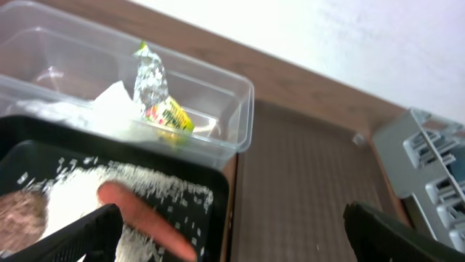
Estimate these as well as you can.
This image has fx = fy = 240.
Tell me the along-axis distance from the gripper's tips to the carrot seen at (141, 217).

about 119 millimeters

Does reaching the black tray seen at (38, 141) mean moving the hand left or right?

left

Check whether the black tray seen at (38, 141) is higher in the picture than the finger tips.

yes

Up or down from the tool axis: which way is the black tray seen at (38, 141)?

down

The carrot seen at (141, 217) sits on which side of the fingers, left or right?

left

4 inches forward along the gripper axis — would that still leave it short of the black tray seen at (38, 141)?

yes

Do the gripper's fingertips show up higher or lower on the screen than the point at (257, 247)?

higher

